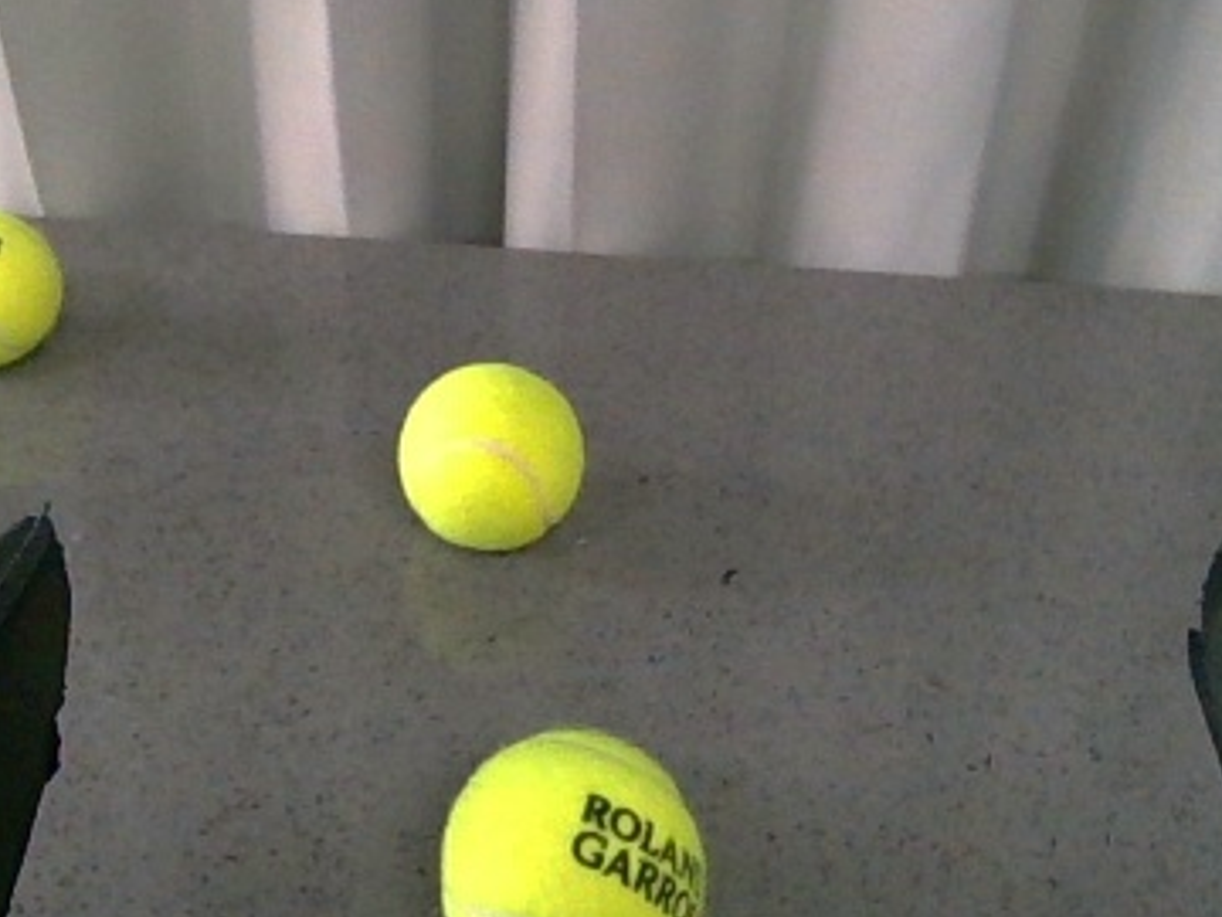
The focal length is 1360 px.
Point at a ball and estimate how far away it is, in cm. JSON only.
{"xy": [571, 854], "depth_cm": 31.9}
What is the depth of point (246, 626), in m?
0.464
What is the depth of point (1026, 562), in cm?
50.2
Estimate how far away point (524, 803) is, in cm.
32.8
